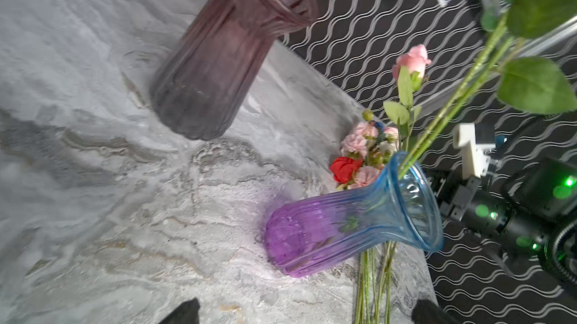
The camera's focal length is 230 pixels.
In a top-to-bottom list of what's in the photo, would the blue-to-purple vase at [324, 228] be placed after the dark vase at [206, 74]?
Yes
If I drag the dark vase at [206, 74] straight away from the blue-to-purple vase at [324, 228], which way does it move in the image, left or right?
Left
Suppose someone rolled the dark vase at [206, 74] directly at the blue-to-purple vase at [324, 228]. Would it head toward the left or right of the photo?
Right
